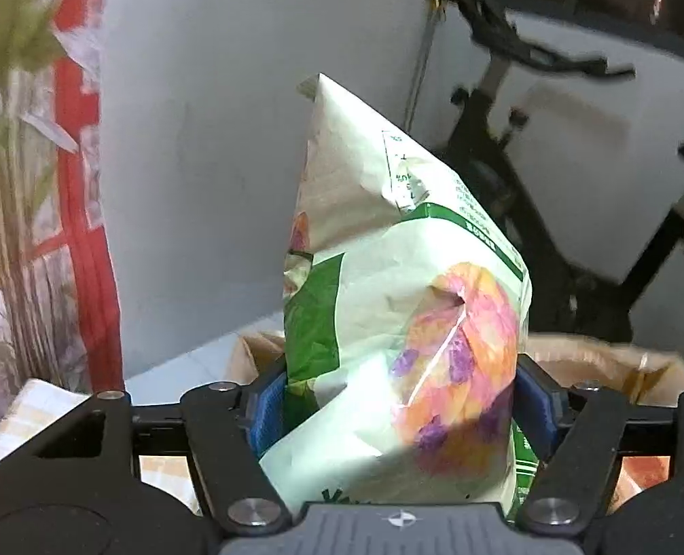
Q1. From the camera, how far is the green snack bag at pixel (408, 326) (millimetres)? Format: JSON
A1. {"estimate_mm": 118}

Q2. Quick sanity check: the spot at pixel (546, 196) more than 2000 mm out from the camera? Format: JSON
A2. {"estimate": false}

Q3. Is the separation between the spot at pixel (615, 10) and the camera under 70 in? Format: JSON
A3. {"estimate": true}

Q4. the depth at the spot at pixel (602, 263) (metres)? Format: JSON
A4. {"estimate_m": 1.303}

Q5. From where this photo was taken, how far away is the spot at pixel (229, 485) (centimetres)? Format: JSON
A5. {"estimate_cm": 7.0}

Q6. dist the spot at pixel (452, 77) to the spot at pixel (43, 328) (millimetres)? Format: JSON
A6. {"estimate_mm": 1354}

